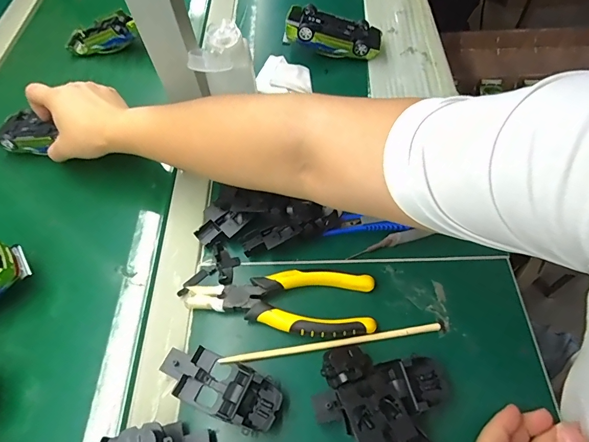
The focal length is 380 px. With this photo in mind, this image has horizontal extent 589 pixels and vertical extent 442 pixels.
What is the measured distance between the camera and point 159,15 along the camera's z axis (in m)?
0.34

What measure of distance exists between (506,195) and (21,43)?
701 mm

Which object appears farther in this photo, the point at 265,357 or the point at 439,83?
the point at 439,83

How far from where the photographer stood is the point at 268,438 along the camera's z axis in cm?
30.3

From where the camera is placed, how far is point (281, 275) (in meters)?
0.35

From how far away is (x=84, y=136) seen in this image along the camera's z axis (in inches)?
15.17

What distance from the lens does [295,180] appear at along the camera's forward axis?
30.2 centimetres

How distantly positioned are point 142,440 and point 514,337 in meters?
0.30

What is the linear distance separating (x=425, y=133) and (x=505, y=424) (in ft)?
0.70

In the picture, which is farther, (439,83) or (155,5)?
(439,83)

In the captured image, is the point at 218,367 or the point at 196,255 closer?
the point at 218,367

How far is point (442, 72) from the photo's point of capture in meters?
0.50

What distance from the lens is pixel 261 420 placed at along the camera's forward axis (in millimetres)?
296

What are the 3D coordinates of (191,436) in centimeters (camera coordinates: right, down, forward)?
(-7.9, 16.5, 29.1)

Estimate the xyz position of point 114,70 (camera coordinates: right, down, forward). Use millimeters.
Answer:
(-264, -220, 557)

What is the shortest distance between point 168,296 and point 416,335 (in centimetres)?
22.9

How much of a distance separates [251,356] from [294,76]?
0.36 m

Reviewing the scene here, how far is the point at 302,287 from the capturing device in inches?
13.97

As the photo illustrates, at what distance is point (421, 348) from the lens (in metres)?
0.32

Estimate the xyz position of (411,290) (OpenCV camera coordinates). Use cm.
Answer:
(10.9, 6.4, 35.2)

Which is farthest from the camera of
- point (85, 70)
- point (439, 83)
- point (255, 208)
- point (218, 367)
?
point (85, 70)

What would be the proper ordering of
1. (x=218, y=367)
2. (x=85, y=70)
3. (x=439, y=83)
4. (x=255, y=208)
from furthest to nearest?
(x=85, y=70) → (x=439, y=83) → (x=255, y=208) → (x=218, y=367)

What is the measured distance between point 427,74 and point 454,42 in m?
0.43
